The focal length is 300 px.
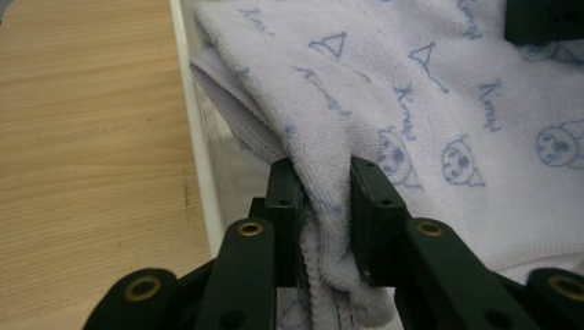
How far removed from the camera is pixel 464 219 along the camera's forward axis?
0.129 metres

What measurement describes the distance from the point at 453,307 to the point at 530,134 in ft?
0.442

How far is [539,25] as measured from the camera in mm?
124

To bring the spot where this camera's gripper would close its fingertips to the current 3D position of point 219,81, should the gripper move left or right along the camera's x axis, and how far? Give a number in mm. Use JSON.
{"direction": "left", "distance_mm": 33}

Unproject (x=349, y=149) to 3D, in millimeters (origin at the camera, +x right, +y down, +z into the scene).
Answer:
(18, -5, 95)

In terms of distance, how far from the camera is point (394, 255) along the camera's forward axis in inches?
3.08

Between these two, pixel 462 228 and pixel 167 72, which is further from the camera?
pixel 167 72

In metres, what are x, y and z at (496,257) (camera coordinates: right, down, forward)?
(0.089, 0.041, 0.130)

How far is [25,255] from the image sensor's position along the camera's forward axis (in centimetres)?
17.9

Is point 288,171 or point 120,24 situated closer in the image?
point 288,171

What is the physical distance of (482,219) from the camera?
0.134 m

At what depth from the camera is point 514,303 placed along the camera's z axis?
49 mm

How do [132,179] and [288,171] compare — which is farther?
[132,179]

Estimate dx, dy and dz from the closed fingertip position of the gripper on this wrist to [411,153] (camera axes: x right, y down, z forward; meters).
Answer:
(0.040, -0.012, 0.012)

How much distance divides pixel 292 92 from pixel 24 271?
0.647ft

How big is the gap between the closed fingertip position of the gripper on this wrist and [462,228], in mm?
67

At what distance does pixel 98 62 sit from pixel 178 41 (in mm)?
159

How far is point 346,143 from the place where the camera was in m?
0.093

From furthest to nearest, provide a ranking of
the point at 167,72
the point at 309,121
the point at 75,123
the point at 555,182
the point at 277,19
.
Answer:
the point at 167,72 > the point at 75,123 > the point at 555,182 > the point at 277,19 > the point at 309,121

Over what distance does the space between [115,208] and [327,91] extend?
17.1 centimetres

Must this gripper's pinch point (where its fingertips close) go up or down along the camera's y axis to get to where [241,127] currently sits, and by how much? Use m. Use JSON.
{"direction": "up", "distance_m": 0.021}

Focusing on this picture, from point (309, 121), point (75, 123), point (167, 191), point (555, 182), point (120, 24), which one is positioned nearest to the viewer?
point (309, 121)

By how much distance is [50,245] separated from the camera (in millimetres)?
183

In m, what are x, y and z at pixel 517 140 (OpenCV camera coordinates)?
(0.109, -0.012, 0.143)

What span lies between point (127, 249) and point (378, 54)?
0.180 m

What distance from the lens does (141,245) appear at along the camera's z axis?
185 millimetres

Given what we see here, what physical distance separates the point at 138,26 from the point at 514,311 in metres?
0.354
